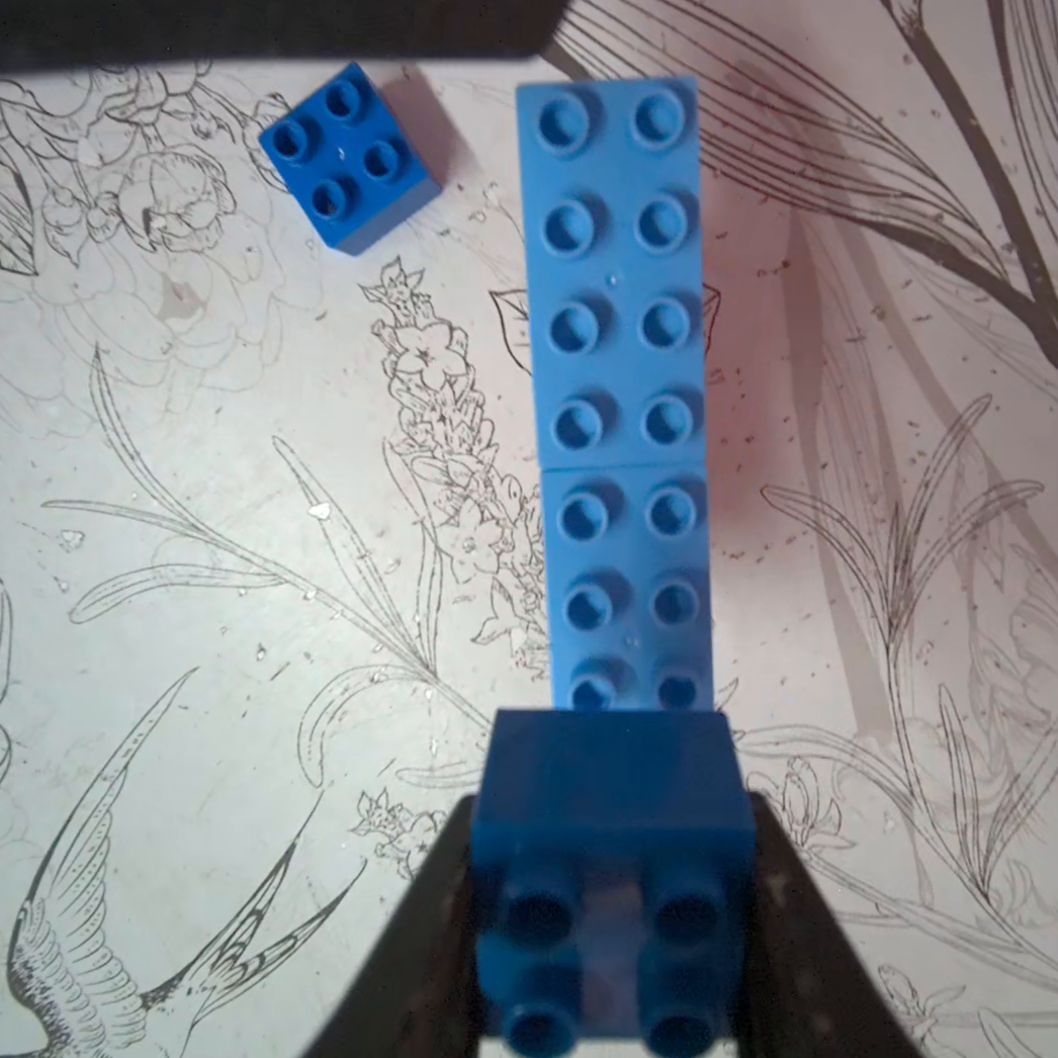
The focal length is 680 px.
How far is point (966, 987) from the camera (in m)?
0.228
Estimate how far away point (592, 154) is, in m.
0.118
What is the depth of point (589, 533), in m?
0.127
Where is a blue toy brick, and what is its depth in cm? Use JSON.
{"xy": [616, 815], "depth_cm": 7.5}
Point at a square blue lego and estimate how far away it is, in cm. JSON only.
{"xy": [346, 162], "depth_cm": 17.5}
